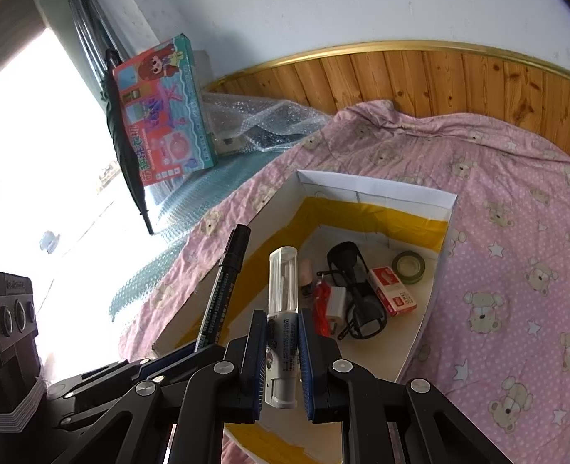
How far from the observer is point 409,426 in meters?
0.052

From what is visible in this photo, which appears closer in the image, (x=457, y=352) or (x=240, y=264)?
(x=240, y=264)

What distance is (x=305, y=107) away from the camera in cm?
67.4

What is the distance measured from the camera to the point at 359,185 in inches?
12.16

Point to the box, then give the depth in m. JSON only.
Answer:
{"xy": [407, 195], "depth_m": 0.274}

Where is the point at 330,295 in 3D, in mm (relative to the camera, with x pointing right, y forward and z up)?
(58, 312, -79)

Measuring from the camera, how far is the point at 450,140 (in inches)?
17.57

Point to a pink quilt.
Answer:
(531,275)

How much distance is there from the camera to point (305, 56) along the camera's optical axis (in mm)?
583

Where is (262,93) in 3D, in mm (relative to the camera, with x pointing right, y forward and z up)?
(-74, 792, 481)

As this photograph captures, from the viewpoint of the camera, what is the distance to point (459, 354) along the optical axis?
0.220m

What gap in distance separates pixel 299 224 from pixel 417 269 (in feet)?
0.610

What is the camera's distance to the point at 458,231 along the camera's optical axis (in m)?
0.329

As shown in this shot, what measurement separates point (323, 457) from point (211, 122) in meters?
0.908

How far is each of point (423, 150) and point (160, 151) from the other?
0.785 m

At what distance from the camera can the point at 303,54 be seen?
22.91 inches

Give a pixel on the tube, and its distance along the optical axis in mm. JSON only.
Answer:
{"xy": [282, 283], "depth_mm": 137}

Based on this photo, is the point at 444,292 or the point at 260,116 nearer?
the point at 444,292

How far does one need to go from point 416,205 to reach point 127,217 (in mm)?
1002

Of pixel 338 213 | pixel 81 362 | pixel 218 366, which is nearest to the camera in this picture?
pixel 218 366
